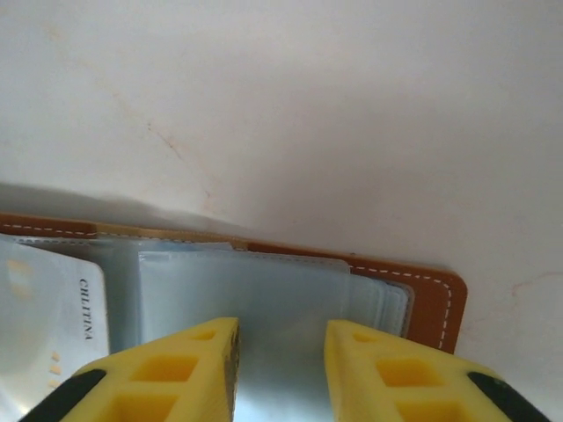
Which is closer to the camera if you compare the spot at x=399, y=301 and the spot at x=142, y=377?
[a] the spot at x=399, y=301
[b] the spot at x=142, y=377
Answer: b
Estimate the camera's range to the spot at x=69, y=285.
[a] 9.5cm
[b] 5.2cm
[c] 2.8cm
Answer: a
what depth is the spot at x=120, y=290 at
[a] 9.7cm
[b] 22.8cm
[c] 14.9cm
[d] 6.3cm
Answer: a
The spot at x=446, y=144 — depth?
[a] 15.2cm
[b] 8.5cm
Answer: b
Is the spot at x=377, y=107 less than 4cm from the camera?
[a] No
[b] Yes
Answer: a
